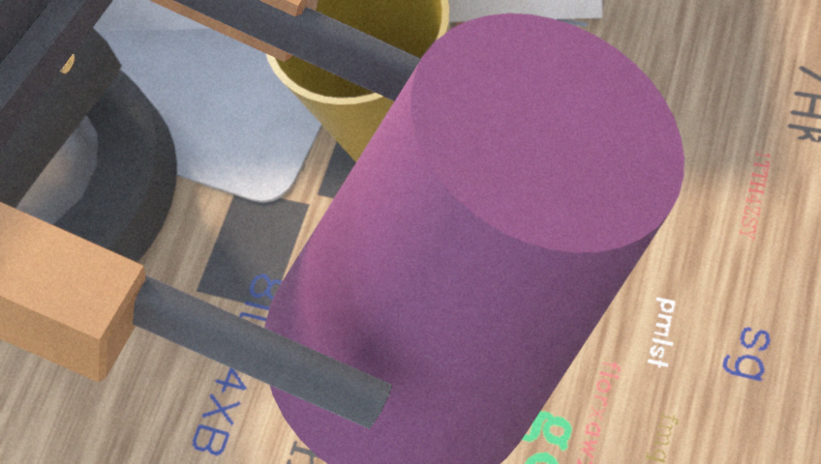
[request] camera to the cup located at (480, 239) distance pls
[reply] Depth: 16.5 centimetres.
[request] How far is the spot at pixel (499, 269) to the cup located at (480, 239)?
[reply] It's about 0.7 centimetres.
[request] Quick one: depth of the spot at pixel (477, 400)?
[reply] Depth: 20.3 centimetres.
